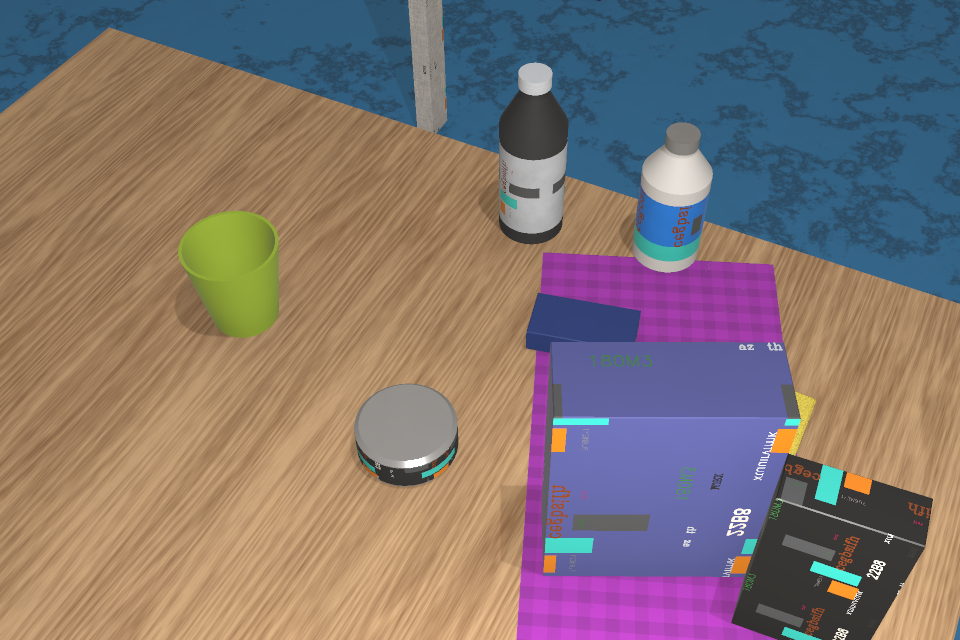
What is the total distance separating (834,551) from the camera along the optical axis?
2.281ft

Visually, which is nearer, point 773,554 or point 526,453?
point 773,554

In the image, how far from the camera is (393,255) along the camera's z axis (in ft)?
3.50

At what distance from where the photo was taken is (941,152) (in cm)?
253.3

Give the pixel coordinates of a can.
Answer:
(406, 434)

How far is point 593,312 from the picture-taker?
0.98 m

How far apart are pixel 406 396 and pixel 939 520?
0.44 metres

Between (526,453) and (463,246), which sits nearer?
(526,453)

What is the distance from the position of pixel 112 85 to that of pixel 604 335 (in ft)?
2.19

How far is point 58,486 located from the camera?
0.90m

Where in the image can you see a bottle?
(672, 202)

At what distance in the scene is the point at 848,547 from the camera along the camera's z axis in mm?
686

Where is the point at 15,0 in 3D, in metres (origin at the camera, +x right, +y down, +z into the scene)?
(-1.276, -0.877, 2.999)

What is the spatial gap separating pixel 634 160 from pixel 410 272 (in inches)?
61.78

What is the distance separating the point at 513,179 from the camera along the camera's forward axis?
3.346 ft

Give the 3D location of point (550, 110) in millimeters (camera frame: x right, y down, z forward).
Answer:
(63, -187, 975)

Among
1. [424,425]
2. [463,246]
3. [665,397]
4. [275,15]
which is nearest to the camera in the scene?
[665,397]

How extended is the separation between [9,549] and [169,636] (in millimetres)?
158

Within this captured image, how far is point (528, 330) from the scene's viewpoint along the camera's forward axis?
3.179 feet
